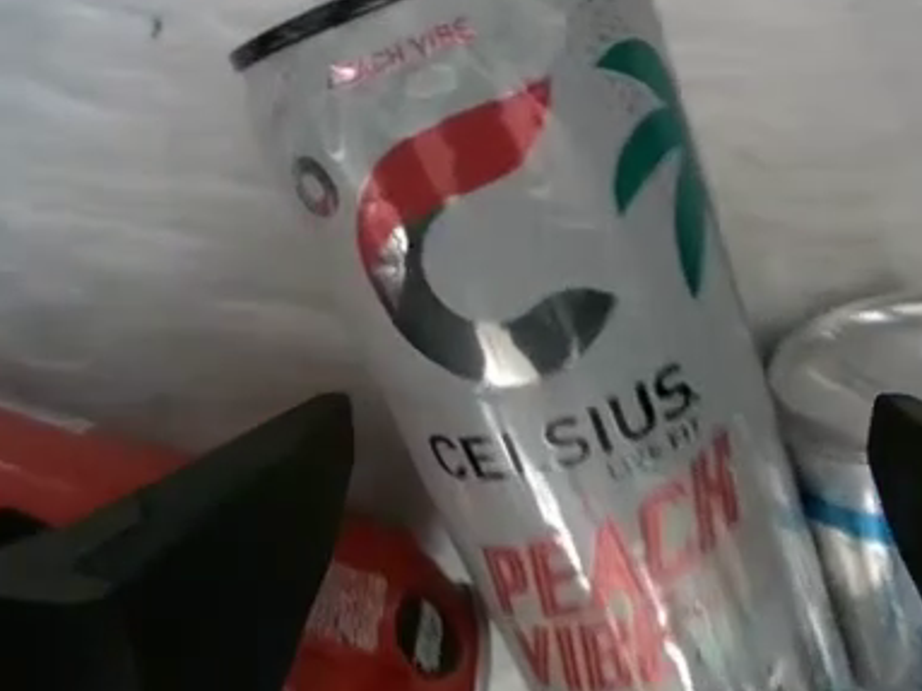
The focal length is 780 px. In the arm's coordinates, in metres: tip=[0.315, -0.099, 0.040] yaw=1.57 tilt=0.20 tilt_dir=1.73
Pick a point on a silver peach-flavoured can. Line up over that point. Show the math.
Silver peach-flavoured can: at (540, 333)
Going straight down, the gripper lands at: (605, 424)
Offset right in the image ≈ -0.012 m
Offset up in the image ≈ 0.020 m
Image right, in the arm's axes = (cos(yaw), sin(yaw)) = (cos(1.57), sin(1.57)) = (0.001, 1.000)
Image up, in the arm's axes = (-sin(yaw), cos(yaw)) = (-1.000, 0.001)
Move = offset right × image right + offset up × image up = -0.012 × (0.001, 1.000) + 0.020 × (-1.000, 0.001) = (-0.020, -0.012) m
New position = tip + move = (0.315, -0.099) + (-0.020, -0.012) = (0.295, -0.111) m
Distance to move = √((-0.020)² + (-0.012)²) = 0.023 m
Lined up before the move (within 0.02 m)? 0.023 ≥ 0.02, so no
